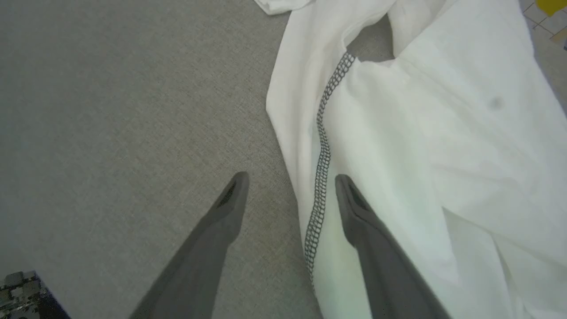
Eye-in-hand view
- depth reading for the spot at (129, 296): 137 mm
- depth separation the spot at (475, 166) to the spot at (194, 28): 57 mm
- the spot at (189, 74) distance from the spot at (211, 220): 136 mm
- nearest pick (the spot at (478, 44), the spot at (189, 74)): The spot at (478, 44)
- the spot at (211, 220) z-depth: 80 mm
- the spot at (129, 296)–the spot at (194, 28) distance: 208 mm
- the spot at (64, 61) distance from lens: 185 mm
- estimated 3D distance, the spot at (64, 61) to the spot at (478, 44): 326 mm
